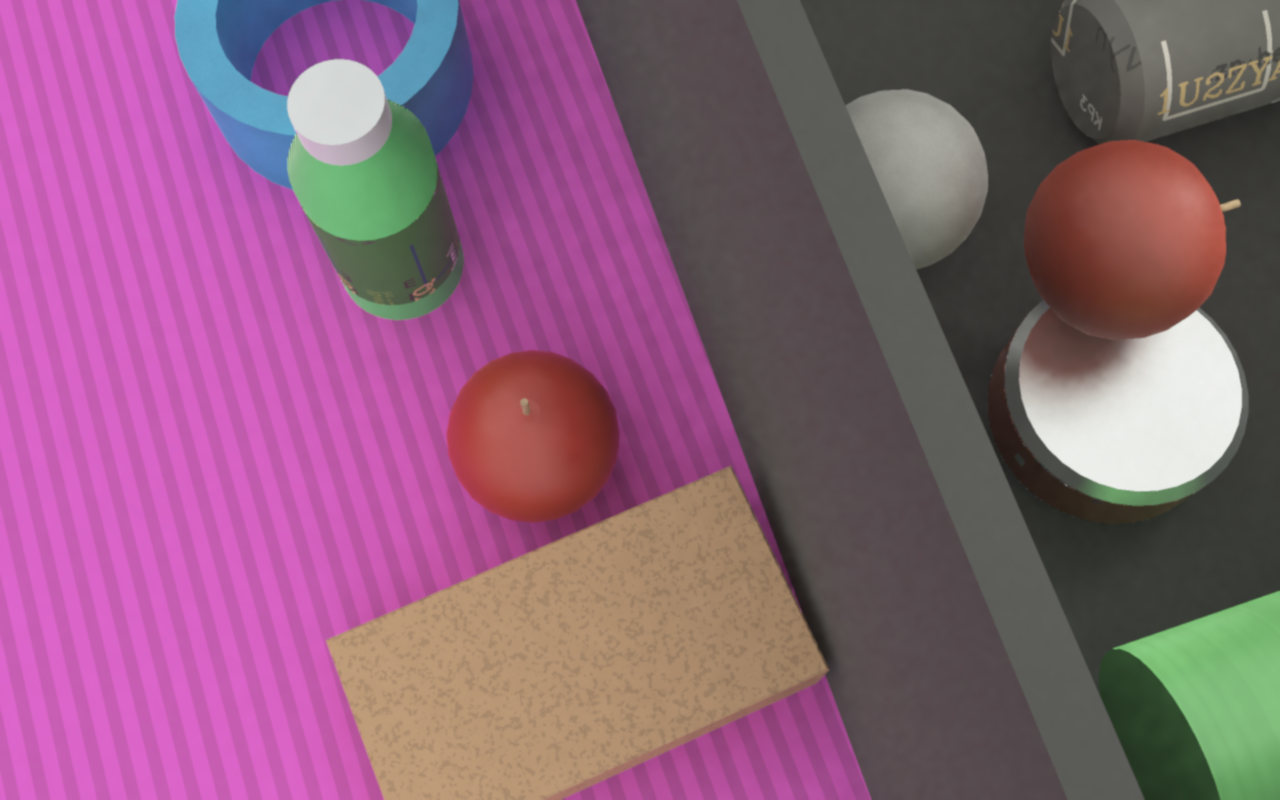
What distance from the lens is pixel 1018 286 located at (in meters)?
0.529

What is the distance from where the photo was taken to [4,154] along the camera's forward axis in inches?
21.79

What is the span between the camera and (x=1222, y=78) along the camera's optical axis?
0.501 m

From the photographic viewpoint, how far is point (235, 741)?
48.0 centimetres

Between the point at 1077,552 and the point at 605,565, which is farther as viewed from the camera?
the point at 1077,552

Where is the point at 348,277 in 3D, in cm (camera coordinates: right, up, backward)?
(-10.6, 4.5, -50.0)

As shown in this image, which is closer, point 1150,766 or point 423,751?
point 1150,766

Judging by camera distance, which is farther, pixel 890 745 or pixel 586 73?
pixel 586 73

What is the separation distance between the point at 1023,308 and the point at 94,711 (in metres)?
0.370

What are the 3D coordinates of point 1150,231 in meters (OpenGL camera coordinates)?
(0.159, 0.052, -0.428)

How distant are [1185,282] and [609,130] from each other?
0.762ft

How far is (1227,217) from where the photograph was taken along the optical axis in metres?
0.538

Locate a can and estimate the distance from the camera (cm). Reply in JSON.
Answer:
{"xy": [1116, 415], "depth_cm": 47.6}

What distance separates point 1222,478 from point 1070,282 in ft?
0.384

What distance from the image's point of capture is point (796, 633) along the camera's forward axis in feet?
1.488

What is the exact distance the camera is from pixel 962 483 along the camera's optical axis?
0.920ft

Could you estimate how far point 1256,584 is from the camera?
19.36 inches

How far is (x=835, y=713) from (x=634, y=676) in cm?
8.0
